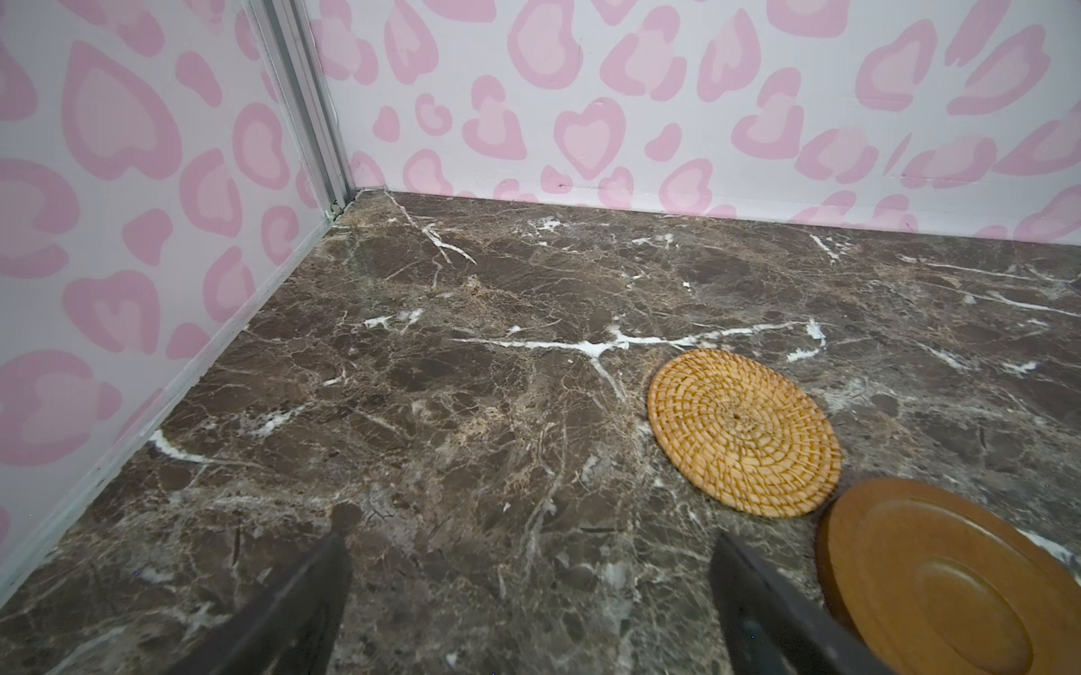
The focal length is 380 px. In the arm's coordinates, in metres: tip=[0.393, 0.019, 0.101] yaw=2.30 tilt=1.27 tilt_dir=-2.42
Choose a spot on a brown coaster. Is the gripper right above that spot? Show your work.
Brown coaster: at (955, 598)
Where the gripper would land: (518, 639)
Error right in the picture ~ 0.190 m
Error up in the picture ~ 0.010 m
Picture right, in the arm's axes = (cos(yaw), sin(yaw)) = (cos(2.30), sin(2.30)) = (-0.666, 0.746)
Picture up, in the arm's axes = (-sin(yaw), cos(yaw)) = (-0.746, -0.666)
Move = error right * picture right + error up * picture up = 0.190 * (-0.666, 0.746) + 0.010 * (-0.746, -0.666) = (-0.134, 0.135) m
Target = tip + move = (0.393, 0.019) + (-0.134, 0.135) = (0.259, 0.154) m
Distance to move = sqrt((-0.134)**2 + 0.135**2) = 0.190 m
Lined up (within 0.02 m)? 0.190 >= 0.02, so no
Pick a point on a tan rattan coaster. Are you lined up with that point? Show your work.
Tan rattan coaster: at (745, 434)
Where the gripper would land: (518, 639)
Error right in the picture ~ 0.131 m
Error up in the picture ~ 0.088 m
Picture right, in the arm's axes = (cos(yaw), sin(yaw)) = (cos(2.30), sin(2.30)) = (-0.666, 0.746)
Picture up, in the arm's axes = (-sin(yaw), cos(yaw)) = (-0.746, -0.666)
Move = error right * picture right + error up * picture up = 0.131 * (-0.666, 0.746) + 0.088 * (-0.746, -0.666) = (-0.153, 0.039) m
Target = tip + move = (0.393, 0.019) + (-0.153, 0.039) = (0.240, 0.058) m
Distance to move = sqrt((-0.153)**2 + 0.039**2) = 0.158 m
Lined up (within 0.02 m)? 0.158 >= 0.02, so no
